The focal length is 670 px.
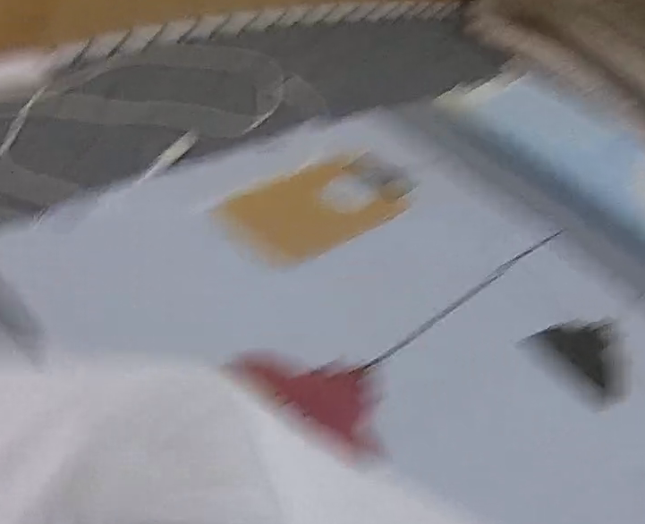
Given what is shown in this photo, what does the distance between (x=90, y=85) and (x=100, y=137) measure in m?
0.074

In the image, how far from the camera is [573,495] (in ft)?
0.898

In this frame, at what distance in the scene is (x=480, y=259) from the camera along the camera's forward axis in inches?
15.48

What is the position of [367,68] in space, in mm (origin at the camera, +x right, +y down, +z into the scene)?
(40, -173, 575)

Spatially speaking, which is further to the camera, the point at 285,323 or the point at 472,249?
the point at 472,249

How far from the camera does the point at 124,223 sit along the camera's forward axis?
1.106 ft

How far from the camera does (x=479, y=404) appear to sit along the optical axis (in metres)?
0.302

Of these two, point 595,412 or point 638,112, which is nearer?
point 595,412

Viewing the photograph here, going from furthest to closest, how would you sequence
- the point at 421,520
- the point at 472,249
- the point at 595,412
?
the point at 472,249 → the point at 595,412 → the point at 421,520

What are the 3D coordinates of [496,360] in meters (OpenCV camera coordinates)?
(0.088, 0.048, 0.329)

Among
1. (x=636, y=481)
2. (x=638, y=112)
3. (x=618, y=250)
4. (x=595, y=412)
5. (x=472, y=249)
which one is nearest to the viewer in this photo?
(x=636, y=481)

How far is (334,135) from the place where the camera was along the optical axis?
0.462m

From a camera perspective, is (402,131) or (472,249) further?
(402,131)

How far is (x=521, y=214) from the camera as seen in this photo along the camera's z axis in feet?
1.489

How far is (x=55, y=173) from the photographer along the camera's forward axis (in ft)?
1.173

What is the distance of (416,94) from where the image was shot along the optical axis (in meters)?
0.558

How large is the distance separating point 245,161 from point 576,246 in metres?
0.230

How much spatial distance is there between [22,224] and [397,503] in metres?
0.228

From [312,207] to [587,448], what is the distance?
0.200 meters

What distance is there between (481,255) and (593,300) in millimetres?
79

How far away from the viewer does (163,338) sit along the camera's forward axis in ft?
0.931

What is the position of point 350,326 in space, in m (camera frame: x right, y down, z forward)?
(0.013, 0.031, 0.320)

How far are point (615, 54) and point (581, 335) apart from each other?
0.407 meters
